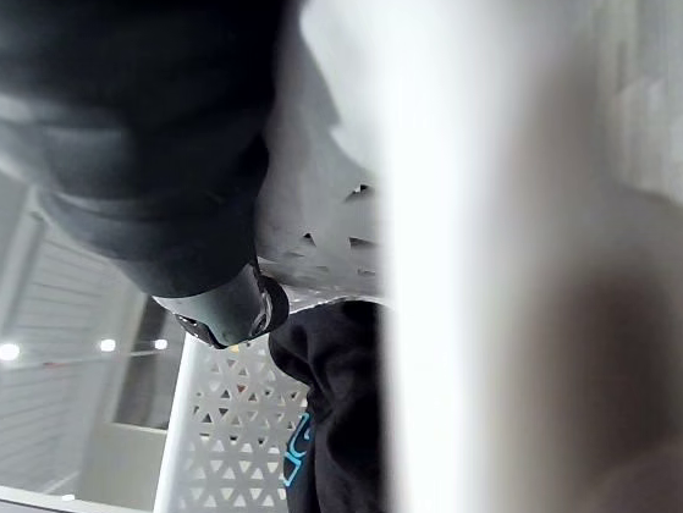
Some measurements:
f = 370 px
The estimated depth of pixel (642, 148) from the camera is 69 mm.
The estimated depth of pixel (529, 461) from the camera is 52 mm.
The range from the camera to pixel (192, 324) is 89 mm.
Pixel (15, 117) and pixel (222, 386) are 200 mm apart.
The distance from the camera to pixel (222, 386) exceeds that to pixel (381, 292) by 113 mm.
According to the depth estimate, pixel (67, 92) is 41 mm from the camera.
